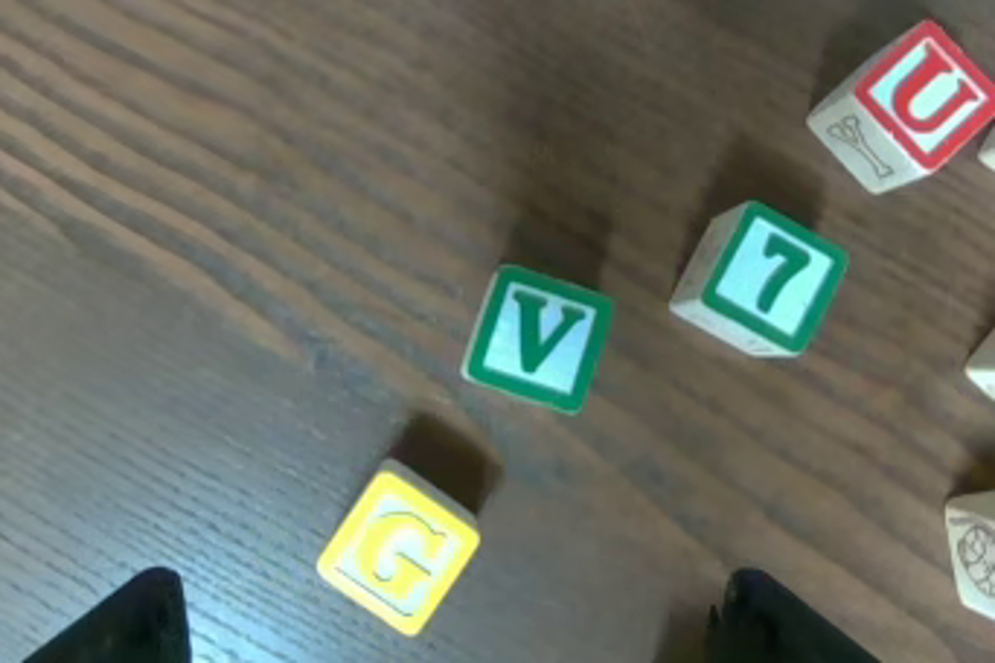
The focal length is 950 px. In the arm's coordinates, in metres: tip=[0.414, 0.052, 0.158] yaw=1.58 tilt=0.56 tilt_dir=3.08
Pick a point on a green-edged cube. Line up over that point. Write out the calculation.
Green-edged cube: at (542, 321)
Where the gripper would land: (412, 487)
Gap right in the picture ≈ 0.031 m
Gap up in the picture ≈ 0.041 m
Picture right, in the arm's axes = (cos(yaw), sin(yaw)) = (cos(1.58), sin(1.58)) = (-0.009, 1.000)
Picture up, in the arm's axes = (-sin(yaw), cos(yaw)) = (-1.000, -0.009)
Move = gap right × picture right + gap up × picture up = 0.031 × (-0.009, 1.000) + 0.041 × (-1.000, -0.009) = (-0.041, 0.031) m
Goal = tip + move = (0.414, 0.052) + (-0.041, 0.031) = (0.373, 0.083) m
Length of the move = √((-0.041)² + 0.031²) = 0.051 m
Lined up already (within 0.02 m)? 0.051 ≥ 0.02, so no
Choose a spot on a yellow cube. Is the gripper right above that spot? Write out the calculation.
Yellow cube: at (408, 539)
Where the gripper would land: (412, 487)
Gap right in the picture ≈ -0.001 m
Gap up in the picture ≈ -0.012 m
Picture right, in the arm's axes = (cos(yaw), sin(yaw)) = (cos(1.58), sin(1.58)) = (-0.009, 1.000)
Picture up, in the arm's axes = (-sin(yaw), cos(yaw)) = (-1.000, -0.009)
Move = gap right × picture right + gap up × picture up = -0.001 × (-0.009, 1.000) + (-0.012) × (-1.000, -0.009) = (0.012, -0.001) m
Goal = tip + move = (0.414, 0.052) + (0.012, -0.001) = (0.426, 0.051) m
Length of the move = √(0.012² + (-0.001)²) = 0.012 m
Lined up (within 0.02 m)? 0.012 < 0.02, so yes
